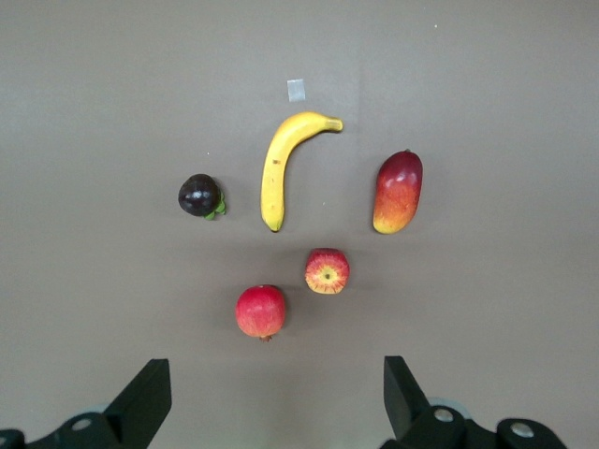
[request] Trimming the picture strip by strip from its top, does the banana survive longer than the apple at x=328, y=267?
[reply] no
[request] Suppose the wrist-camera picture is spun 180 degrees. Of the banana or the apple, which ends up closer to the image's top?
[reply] the apple
